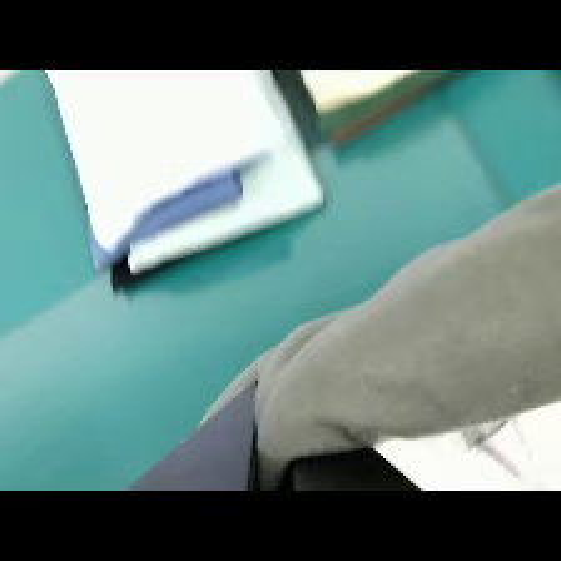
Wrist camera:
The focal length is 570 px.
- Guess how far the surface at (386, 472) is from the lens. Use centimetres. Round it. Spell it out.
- eleven centimetres
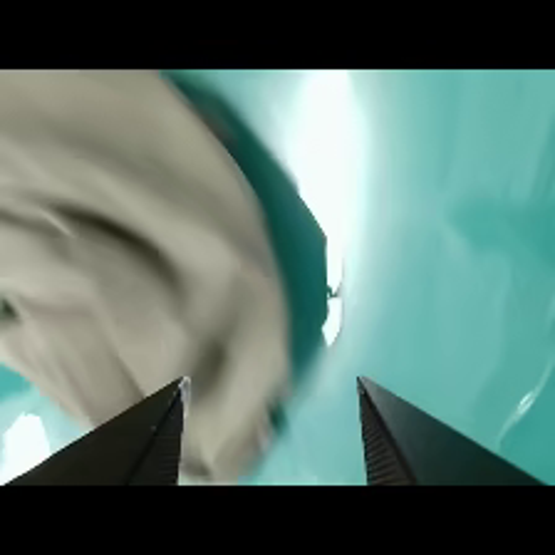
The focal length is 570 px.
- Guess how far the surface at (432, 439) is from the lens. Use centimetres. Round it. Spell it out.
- twelve centimetres
